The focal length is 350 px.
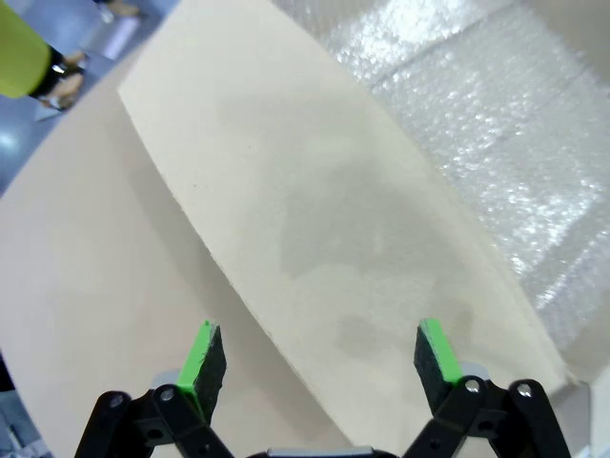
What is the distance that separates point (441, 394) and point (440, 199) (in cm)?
8.5

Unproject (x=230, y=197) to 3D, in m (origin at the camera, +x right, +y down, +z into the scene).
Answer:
(-0.043, -0.021, 0.196)

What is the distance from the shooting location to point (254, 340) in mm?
258

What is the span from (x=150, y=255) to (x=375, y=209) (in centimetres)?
20.5

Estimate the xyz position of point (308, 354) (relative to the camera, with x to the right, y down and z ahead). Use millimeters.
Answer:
(2, 68, 188)

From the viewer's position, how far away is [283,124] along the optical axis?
0.17 metres

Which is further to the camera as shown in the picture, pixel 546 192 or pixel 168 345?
pixel 168 345

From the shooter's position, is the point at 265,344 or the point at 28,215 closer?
the point at 265,344

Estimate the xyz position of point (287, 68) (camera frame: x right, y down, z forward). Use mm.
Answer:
(-9, -88, 170)

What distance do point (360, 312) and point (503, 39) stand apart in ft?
0.88

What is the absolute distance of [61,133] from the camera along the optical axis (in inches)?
12.22

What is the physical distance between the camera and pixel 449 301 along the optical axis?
15.0 cm

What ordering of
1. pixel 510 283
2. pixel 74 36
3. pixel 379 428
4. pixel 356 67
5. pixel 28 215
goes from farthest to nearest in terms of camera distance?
pixel 74 36, pixel 28 215, pixel 356 67, pixel 379 428, pixel 510 283

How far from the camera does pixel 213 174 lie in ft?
0.65

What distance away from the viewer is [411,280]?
157 mm

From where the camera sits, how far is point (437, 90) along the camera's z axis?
0.24 metres

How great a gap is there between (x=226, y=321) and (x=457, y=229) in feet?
0.62

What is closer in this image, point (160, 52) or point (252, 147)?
point (252, 147)

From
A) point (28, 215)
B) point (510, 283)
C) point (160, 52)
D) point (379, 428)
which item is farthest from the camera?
point (28, 215)

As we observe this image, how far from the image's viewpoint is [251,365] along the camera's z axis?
257 mm

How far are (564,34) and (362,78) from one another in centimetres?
22.6

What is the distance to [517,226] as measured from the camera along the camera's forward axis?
0.22m

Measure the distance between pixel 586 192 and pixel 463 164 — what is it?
117 millimetres
